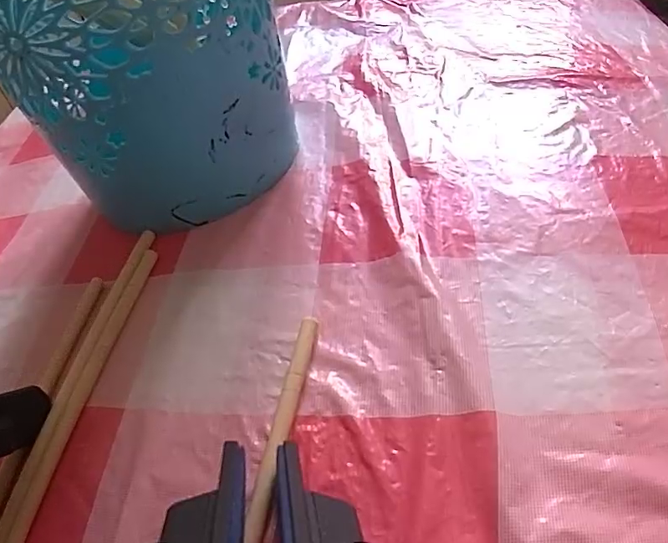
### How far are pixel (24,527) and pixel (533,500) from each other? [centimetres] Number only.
14.1

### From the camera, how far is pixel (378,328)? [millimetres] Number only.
151

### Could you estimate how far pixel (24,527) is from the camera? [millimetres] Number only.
117

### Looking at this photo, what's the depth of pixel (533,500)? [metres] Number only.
0.106

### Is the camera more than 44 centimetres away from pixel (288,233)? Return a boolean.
False

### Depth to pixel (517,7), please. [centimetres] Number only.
30.3

